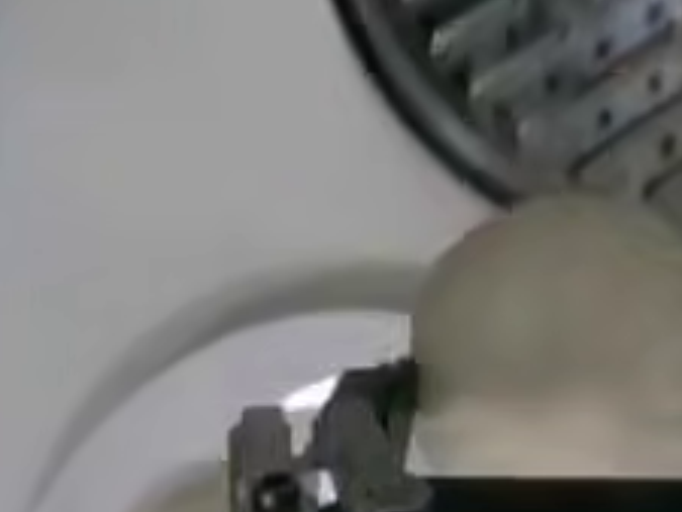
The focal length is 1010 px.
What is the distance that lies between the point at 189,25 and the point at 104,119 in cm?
6.3

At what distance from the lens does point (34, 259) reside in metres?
0.522

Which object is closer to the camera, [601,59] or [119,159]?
[601,59]

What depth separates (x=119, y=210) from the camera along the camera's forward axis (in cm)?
52.3

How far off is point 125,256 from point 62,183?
47 millimetres

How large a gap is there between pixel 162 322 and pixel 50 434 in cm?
7.2

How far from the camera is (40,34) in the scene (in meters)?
0.524

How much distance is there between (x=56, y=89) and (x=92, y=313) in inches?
4.41

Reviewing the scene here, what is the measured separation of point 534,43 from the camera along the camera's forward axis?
37.9cm

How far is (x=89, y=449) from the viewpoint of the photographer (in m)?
0.497

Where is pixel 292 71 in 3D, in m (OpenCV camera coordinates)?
(-0.023, -0.096, 0.524)

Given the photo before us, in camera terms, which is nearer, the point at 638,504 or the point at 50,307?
the point at 638,504

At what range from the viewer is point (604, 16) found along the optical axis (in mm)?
379

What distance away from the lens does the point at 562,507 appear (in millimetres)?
160

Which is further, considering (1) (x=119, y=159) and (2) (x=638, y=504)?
(1) (x=119, y=159)

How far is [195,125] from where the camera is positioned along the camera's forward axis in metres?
0.523

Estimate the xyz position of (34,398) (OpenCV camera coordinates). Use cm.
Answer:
(-14.2, 6.6, 52.1)
